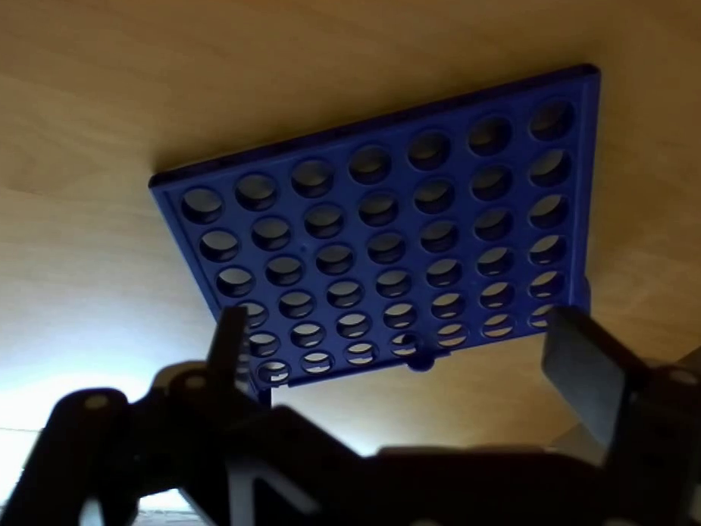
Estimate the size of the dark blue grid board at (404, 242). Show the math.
Actual size: about 25.9 cm
Opposite edges: (204, 294), (589, 195)
Size in the image = sqrt((589 - 204)^2 + (294 - 195)^2) = 398 px
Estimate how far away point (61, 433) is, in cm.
9.9
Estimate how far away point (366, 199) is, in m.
0.339
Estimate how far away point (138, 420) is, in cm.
11.1
